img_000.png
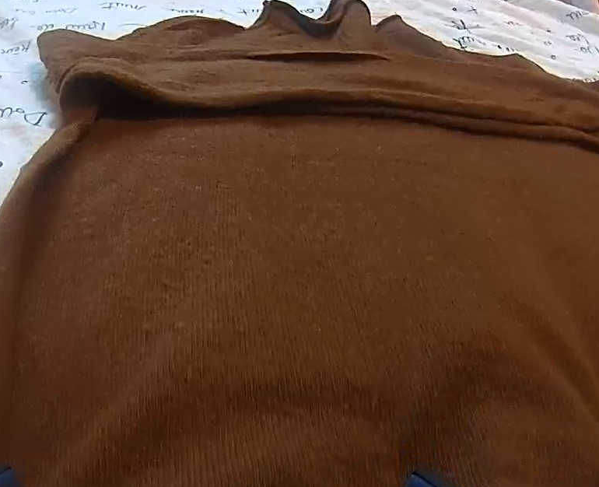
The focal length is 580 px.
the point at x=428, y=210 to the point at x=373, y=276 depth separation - 4.5 cm
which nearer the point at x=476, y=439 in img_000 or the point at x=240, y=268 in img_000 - the point at x=476, y=439 in img_000
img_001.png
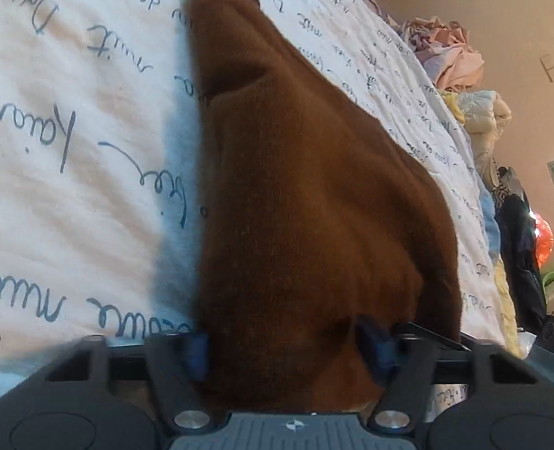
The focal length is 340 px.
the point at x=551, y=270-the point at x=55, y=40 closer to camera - the point at x=55, y=40
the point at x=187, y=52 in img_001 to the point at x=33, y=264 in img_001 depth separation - 9.2 cm
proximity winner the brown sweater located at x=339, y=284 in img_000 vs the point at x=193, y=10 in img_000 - the brown sweater located at x=339, y=284 in img_000
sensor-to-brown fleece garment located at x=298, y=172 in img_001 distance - 13.6 cm
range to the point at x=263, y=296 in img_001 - 11.7 cm
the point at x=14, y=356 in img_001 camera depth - 8.0 cm
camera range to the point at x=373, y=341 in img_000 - 17.4 cm
